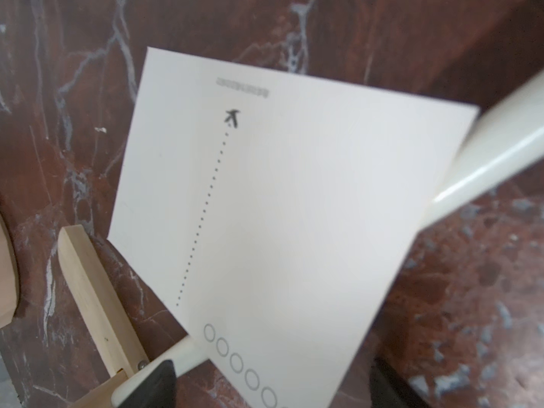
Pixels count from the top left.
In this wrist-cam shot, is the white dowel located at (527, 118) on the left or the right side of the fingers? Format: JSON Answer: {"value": "right"}
